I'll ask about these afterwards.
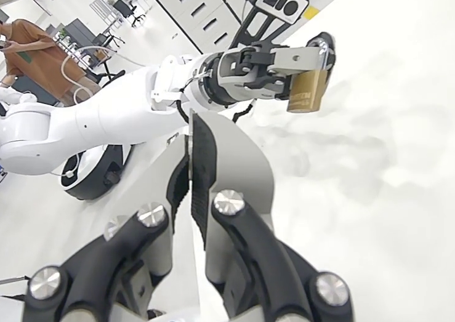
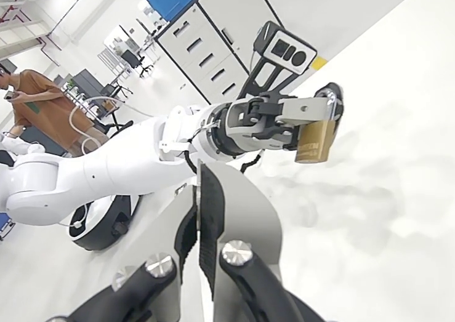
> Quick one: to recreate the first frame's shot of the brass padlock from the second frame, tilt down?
yes
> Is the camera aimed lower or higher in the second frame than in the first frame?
higher
